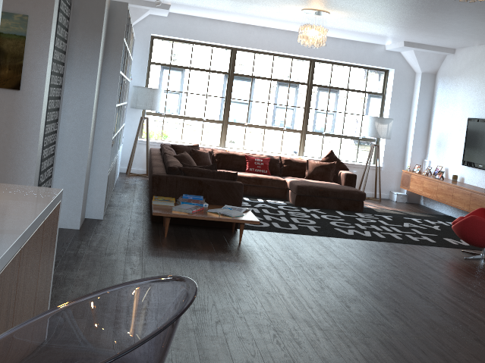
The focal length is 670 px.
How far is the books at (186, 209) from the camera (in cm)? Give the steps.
Opposite edges: (172, 207), (204, 209)
Actual size ≈ 33.3 cm
Size in the image = √((204 − 172)² + (209 − 207)²) = 32 px
Distance = focal length × actual size / size in the image = 670 × 33.3 / 32 = 697.2 cm
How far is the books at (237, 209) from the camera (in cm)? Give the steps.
Opposite edges: (221, 207), (248, 211)
Actual size ≈ 30.0 cm
Size in the image = √((248 − 221)² + (211 − 207)²) = 27 px
Distance = focal length × actual size / size in the image = 670 × 30.0 / 27 = 744.4 cm
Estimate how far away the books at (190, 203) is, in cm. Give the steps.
Opposite edges: (177, 201), (207, 204)
Actual size ≈ 34.2 cm
Size in the image = √((207 − 177)² + (204 − 201)²) = 30 px
Distance = focal length × actual size / size in the image = 670 × 34.2 / 30 = 763.8 cm
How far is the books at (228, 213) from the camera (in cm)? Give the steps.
Opposite edges: (209, 209), (243, 215)
Actual size ≈ 37.1 cm
Size in the image = √((243 − 209)² + (215 − 209)²) = 35 px
Distance = focal length × actual size / size in the image = 670 × 37.1 / 35 = 710.2 cm
